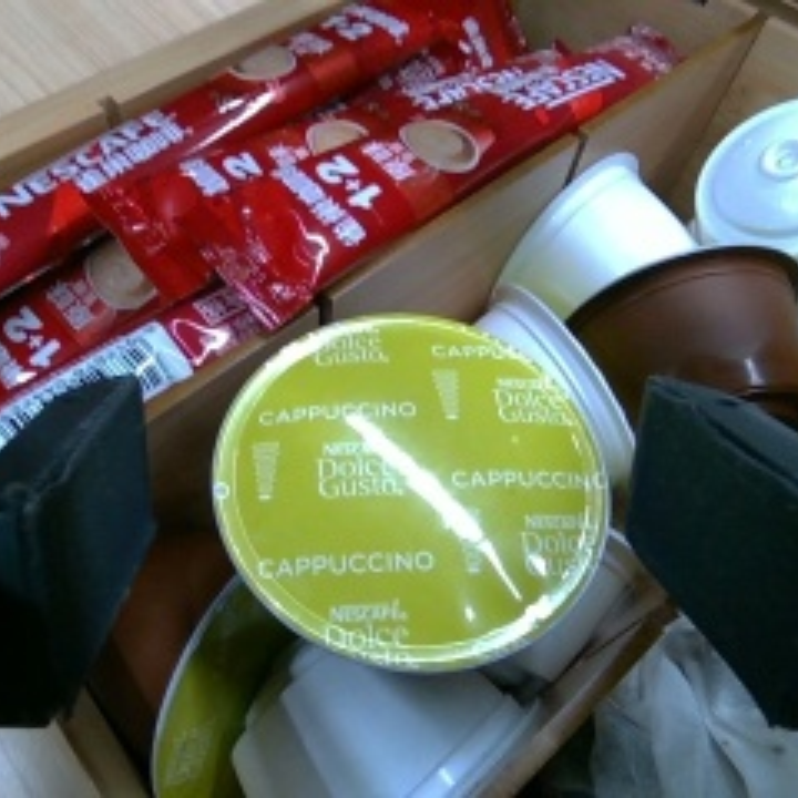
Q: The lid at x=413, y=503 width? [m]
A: About 0.05 metres.
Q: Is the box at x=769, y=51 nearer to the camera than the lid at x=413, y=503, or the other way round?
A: The lid, it seems.
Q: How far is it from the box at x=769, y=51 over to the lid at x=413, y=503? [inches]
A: Best guess: 6 inches.
